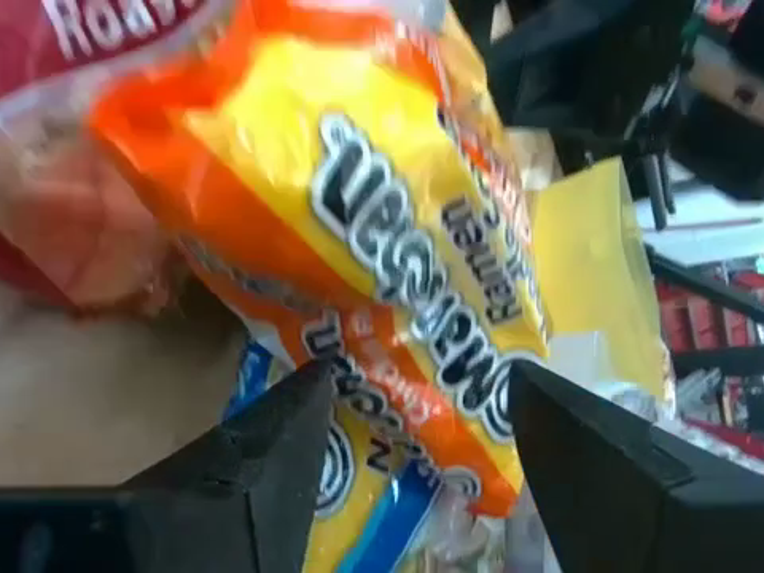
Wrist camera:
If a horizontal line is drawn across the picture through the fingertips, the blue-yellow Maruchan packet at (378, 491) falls below it.
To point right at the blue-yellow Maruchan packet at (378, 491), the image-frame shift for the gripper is down.
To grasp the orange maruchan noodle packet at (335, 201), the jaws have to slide left.
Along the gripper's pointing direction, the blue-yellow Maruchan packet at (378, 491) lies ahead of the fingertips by 0.9 cm.
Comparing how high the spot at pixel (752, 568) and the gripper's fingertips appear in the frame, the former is lower.
